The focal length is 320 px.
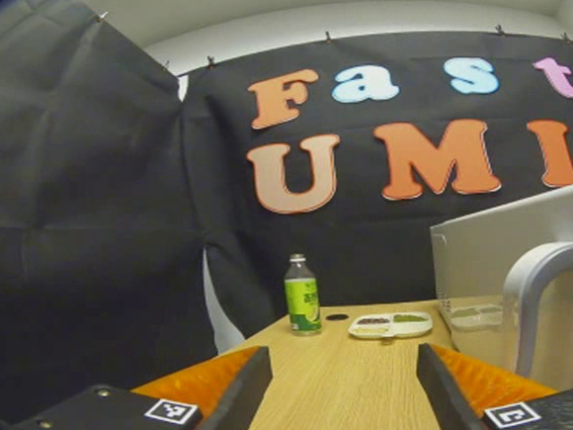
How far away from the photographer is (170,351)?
0.843 metres

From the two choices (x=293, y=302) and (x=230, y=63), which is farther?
(x=230, y=63)

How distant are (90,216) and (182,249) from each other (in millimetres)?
384

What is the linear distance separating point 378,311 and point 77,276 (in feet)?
2.477

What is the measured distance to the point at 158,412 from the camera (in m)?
0.073

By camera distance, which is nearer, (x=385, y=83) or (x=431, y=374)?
(x=431, y=374)

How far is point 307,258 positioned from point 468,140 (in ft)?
2.208

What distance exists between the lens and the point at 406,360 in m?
0.387

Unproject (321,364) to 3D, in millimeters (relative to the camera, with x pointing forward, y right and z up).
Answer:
(420, 45, -252)

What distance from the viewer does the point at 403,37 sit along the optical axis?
3.377ft

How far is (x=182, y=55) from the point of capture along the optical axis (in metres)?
1.712

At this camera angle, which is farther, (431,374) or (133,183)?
(133,183)

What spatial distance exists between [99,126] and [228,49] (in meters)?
1.130

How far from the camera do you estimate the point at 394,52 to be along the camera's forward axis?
40.44 inches

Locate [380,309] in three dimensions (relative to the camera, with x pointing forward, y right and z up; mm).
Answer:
(753, 238, -279)

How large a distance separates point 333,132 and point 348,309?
0.658 m

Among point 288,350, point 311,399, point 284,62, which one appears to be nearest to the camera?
point 311,399

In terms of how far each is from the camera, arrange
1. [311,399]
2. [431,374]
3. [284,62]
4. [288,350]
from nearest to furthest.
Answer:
[431,374] < [311,399] < [288,350] < [284,62]

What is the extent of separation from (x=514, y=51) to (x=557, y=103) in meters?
0.293

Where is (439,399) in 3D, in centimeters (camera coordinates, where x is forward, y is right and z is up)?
(9.3, 5.7, -8.3)

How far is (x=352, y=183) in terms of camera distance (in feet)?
3.230

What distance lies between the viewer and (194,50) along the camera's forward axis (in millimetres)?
1701

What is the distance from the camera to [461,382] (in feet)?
0.305
